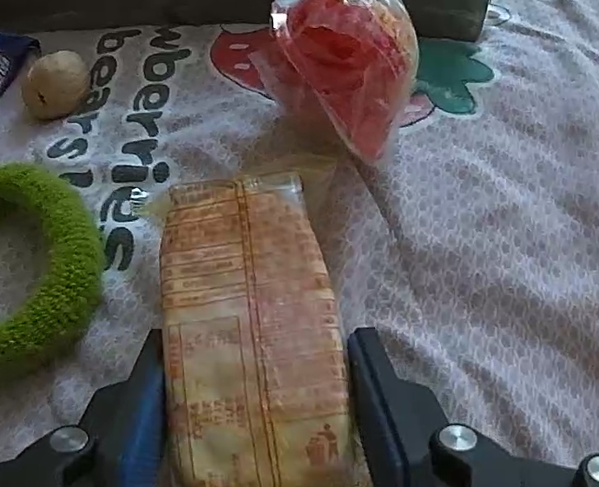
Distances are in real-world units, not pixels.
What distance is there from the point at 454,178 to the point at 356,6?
2.54 inches

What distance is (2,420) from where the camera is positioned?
0.414ft

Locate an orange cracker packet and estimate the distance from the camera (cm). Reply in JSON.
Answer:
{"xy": [249, 338], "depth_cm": 10.4}

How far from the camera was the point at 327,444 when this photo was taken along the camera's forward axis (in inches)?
3.62

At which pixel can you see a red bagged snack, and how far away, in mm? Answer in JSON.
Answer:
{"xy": [347, 57], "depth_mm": 137}

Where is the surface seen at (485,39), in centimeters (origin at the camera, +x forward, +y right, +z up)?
(20.7, 8.6, 9.1)

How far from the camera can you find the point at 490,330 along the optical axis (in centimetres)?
13.4

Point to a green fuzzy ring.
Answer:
(6, 267)

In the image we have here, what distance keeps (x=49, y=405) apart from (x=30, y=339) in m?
0.022

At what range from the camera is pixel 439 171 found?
0.165 m

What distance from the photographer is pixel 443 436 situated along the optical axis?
76 millimetres

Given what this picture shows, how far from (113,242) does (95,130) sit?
6.2cm

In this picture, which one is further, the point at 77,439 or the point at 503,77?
the point at 503,77

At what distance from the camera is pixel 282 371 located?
0.100 metres

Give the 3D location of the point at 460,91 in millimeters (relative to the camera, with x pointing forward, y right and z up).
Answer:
(189, 65, 60)

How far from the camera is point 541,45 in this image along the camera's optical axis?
7.92 inches

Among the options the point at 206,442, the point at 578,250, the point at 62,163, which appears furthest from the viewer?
the point at 62,163

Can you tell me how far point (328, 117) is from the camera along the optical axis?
0.466ft

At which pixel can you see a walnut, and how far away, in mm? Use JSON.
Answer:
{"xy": [56, 84], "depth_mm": 194}

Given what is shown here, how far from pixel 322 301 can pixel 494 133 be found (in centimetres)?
10.8

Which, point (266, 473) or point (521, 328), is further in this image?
point (521, 328)
